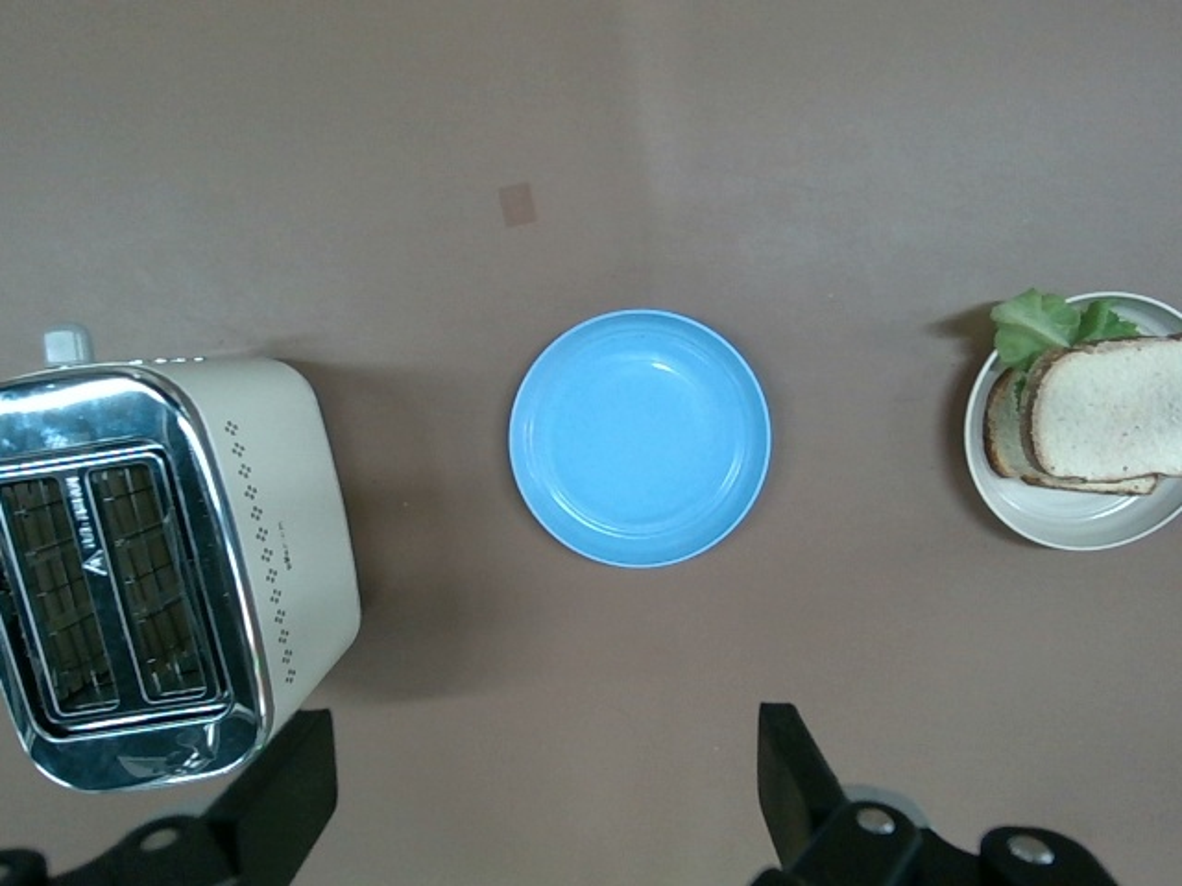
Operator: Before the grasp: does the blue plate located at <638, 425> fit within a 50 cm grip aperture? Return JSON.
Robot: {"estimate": true}
